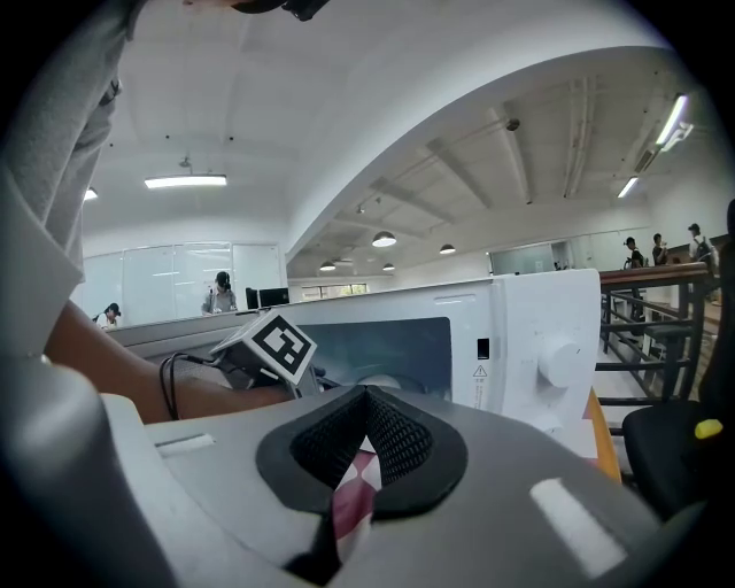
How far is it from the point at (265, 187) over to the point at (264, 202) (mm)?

~367 mm

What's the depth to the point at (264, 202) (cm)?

The depth is 306.9 cm.

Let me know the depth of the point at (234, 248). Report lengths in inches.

The depth is 110.4 in.

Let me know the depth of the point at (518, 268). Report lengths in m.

It's about 4.002 m away.

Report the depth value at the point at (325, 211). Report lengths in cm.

It's about 211.9 cm away.

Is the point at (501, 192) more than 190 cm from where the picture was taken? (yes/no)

Yes.

